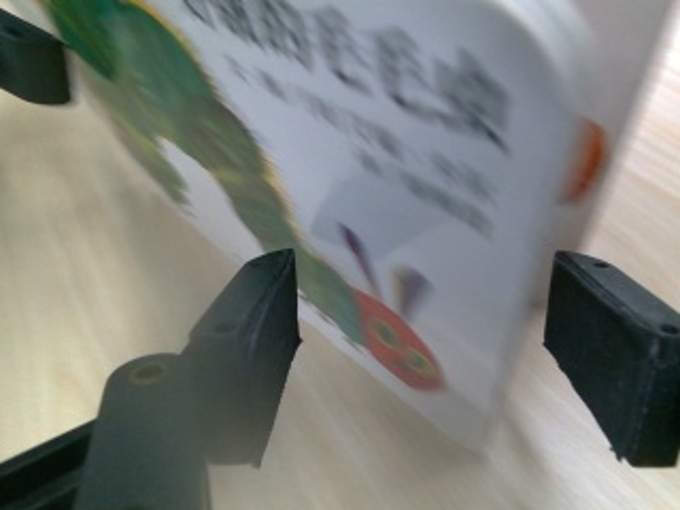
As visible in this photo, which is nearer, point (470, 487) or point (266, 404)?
point (266, 404)

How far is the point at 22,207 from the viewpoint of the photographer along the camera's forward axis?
237mm

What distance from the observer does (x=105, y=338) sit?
18.0 centimetres

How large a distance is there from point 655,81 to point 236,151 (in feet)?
0.63

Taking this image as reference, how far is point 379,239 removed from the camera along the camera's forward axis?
3.95 inches

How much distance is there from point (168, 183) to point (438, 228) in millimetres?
143

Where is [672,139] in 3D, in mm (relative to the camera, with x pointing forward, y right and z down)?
(177, 136, -48)

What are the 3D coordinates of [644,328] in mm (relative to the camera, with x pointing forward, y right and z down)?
(65, 46, 11)

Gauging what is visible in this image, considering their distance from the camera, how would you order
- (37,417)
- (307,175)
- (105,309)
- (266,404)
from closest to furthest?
1. (266,404)
2. (307,175)
3. (37,417)
4. (105,309)

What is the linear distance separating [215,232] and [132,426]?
0.448 ft

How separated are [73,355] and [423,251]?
0.15m

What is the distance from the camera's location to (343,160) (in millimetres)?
94

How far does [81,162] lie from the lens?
0.25 metres

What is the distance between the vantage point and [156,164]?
0.19 metres

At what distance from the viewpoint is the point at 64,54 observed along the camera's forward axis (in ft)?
0.46

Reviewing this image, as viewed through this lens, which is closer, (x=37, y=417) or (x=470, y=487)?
(x=470, y=487)

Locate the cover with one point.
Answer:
[355, 181]

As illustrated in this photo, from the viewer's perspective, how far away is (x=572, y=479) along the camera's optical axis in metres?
0.12
